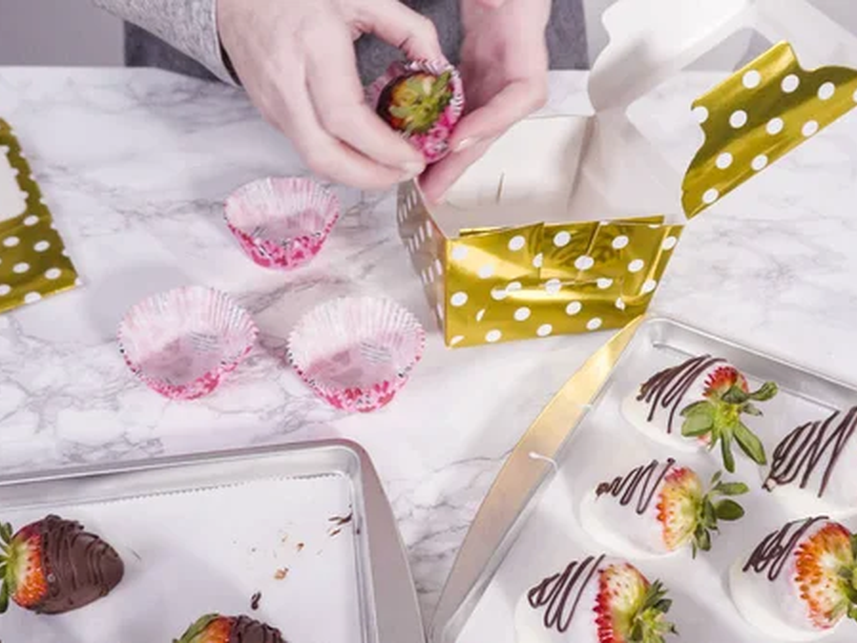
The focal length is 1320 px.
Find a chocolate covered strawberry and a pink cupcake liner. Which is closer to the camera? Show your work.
Chocolate covered strawberry: at (659, 510), depth: about 50.9 cm
Pink cupcake liner: at (186, 340), depth: about 56.9 cm
Compare the depths: 50.9 < 56.9
Answer: chocolate covered strawberry
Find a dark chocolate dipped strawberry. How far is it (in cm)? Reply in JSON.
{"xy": [52, 567], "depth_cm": 47.3}
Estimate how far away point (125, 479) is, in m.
0.52
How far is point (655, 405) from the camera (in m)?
0.55
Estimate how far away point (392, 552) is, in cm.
49.6
